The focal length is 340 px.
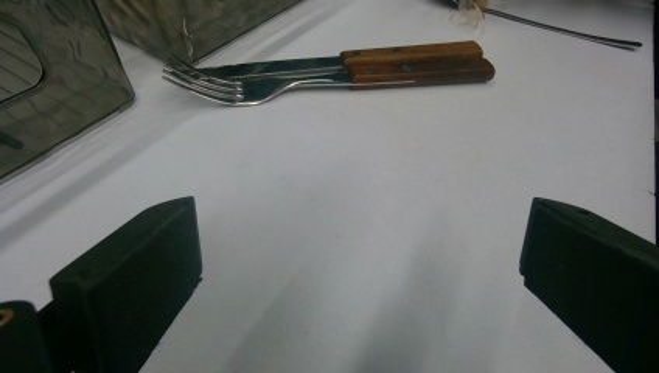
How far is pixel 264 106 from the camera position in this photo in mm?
197

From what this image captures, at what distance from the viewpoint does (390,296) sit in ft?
0.445

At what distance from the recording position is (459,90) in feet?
0.731

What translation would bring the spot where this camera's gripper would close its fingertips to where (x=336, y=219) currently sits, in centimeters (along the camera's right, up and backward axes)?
(-0.6, -0.8, -4.1)

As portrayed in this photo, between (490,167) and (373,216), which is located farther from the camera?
(490,167)

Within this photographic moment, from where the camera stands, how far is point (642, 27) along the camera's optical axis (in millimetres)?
300

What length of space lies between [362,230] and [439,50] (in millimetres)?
144

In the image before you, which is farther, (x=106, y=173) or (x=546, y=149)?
(x=546, y=149)

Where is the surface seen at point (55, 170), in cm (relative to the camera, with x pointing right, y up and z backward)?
(-13.0, 0.8, -15.8)

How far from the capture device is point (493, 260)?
149 millimetres

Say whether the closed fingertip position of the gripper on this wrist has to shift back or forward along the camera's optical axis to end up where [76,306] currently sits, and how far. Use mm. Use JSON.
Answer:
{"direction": "back", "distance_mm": 60}

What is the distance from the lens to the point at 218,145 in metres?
0.176

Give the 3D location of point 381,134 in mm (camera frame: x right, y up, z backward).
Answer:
(29, 30, -192)

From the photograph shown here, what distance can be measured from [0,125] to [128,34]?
103 millimetres

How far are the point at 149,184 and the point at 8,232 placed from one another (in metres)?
0.055

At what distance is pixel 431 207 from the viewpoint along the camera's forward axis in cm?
16.4

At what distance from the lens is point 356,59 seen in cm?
21.4

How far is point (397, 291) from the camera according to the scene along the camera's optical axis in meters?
0.137

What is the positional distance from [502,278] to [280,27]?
22.1 centimetres

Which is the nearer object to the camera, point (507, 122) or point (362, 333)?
point (362, 333)

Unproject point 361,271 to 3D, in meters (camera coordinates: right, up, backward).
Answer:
(0.013, -0.035, -0.141)

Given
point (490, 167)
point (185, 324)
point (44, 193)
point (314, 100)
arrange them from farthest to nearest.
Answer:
1. point (314, 100)
2. point (490, 167)
3. point (44, 193)
4. point (185, 324)

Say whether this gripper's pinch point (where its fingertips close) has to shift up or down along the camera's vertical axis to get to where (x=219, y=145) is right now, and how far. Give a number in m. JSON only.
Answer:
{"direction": "up", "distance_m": 0.029}

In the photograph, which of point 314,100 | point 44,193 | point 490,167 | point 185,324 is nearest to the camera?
point 185,324

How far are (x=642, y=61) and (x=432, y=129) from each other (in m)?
0.208

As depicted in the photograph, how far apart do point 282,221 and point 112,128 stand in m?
0.107

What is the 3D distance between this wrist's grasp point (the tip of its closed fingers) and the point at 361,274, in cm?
3.9
